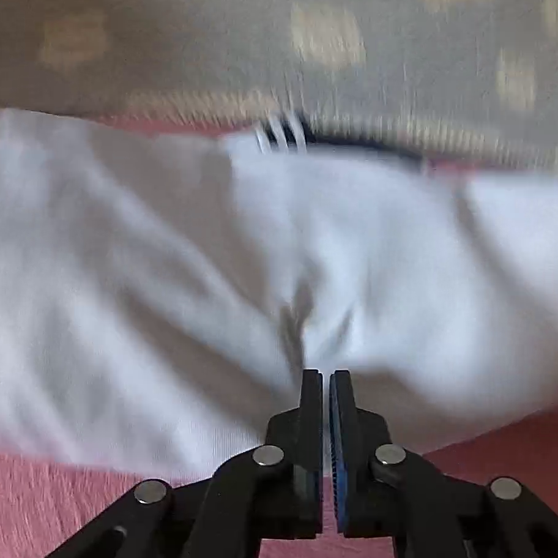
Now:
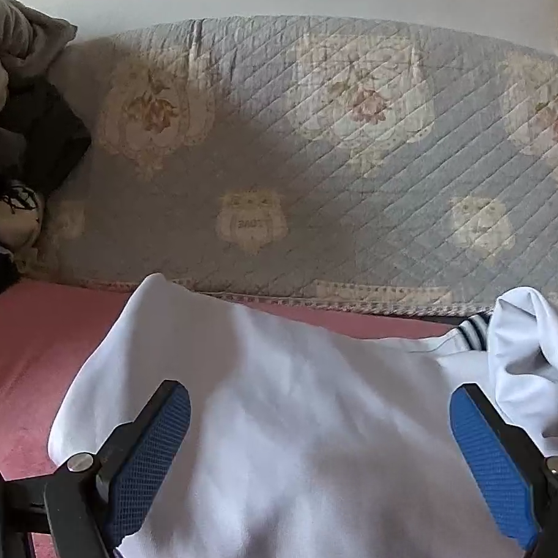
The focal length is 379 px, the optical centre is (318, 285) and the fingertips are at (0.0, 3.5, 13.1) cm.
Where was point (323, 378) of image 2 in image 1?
[50, 162]
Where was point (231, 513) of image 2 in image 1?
out of view
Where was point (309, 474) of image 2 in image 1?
out of view
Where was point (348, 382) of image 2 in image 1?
[82, 166]
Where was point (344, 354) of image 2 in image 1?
[92, 143]
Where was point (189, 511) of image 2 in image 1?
out of view
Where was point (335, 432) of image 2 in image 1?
[30, 213]
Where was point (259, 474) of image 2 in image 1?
out of view
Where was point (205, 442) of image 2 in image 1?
out of view
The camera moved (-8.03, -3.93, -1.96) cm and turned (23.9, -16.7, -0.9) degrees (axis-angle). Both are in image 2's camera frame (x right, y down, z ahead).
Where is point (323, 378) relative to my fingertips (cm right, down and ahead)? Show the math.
Same point in image 1: (50, 162)
Lens distortion: too large to triangulate
Depth ≈ 18.9 cm
Right of the camera = (x - centre x) × depth / focal length = (323 - 318) × 18.9 / 379 = 0.2 cm
Down from the camera = (y - centre y) × depth / focal length = (378 - 285) × 18.9 / 379 = 4.6 cm
Offset = (right, down, depth) - fingertips = (0.2, 4.6, 18.9) - (0.0, 3.5, 13.1) = (0.2, 1.1, 5.8) cm
Would closing now pinch that exact spot? no
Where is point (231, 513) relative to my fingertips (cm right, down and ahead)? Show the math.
Same point in image 1: out of view, so can't triangulate
Depth ≈ 11.6 cm
Right of the camera ≈ -3.1 cm
Down from the camera ≈ 8.2 cm
Offset = (right, down, depth) - fingertips = (-3.1, 8.2, 11.6) - (0.0, 3.5, 13.1) = (-3.1, 4.7, -1.5) cm
Would closing now pinch that exact spot? no
